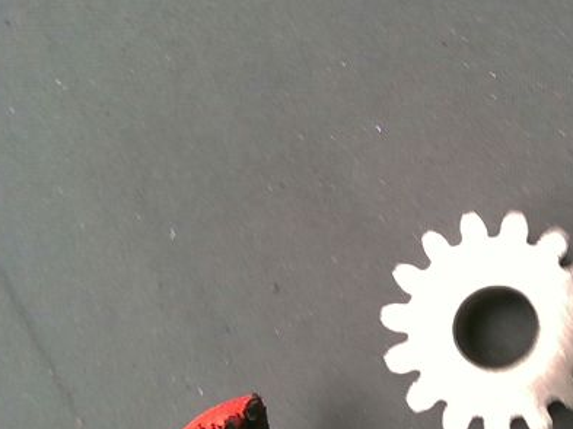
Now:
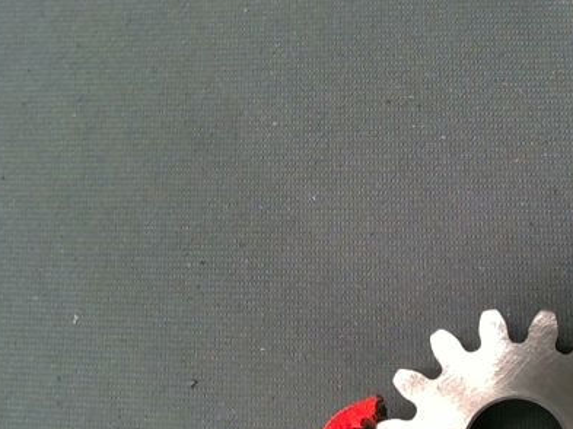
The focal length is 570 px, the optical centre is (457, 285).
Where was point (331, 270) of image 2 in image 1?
[394, 192]
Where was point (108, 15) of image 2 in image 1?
out of view
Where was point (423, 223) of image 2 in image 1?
[474, 151]
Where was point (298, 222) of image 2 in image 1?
[364, 150]
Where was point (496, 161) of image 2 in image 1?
[539, 95]
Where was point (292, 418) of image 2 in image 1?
[360, 318]
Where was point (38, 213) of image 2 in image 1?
[138, 144]
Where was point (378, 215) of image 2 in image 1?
[435, 143]
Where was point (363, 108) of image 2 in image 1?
[422, 49]
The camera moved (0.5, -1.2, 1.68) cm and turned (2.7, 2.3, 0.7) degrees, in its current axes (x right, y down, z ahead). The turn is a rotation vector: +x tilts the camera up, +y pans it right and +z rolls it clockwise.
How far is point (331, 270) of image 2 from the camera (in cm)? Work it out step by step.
In image 1: (394, 192)
Lens distortion: small
Without the rotation = (394, 192) rotated by (-2.7, -2.3, -0.7) degrees = (370, 220)
Shift in y = 220 − 270 = -50 px
Pixels from centre = 220 − 285 = -65 px
Depth = (focal length × move down − pixels from centre × move ahead) ÷ shift = (570 × (-1.2) − (-65) × 1.68) ÷ (-50) = (-684 − (-109.2)) ÷ (-50) = -574.8 ÷ (-50) = 11.5 cm
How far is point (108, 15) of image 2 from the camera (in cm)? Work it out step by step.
In image 1: out of view, so can't triangulate
Estimated depth ≈ 12.3 cm
